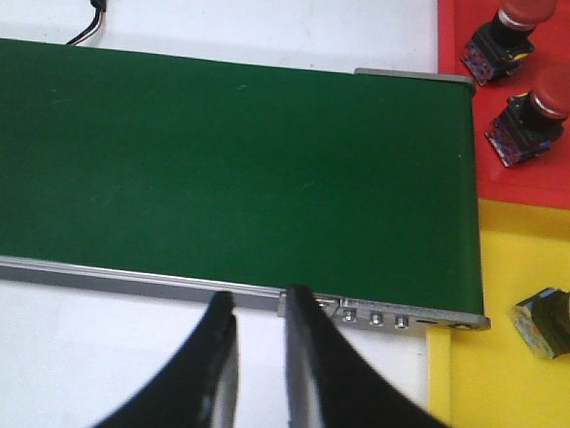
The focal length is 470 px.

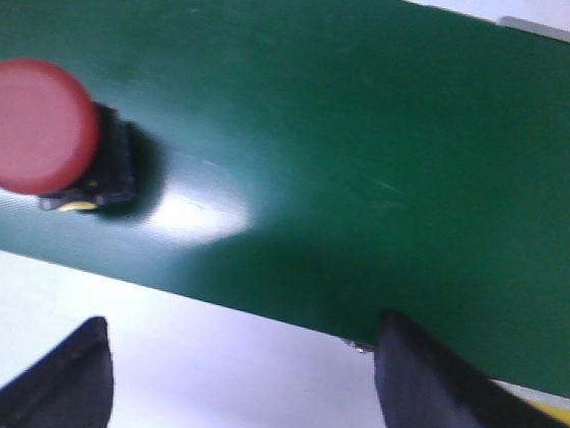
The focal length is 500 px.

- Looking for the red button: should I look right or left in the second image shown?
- Left
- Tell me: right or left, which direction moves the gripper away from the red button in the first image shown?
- Left
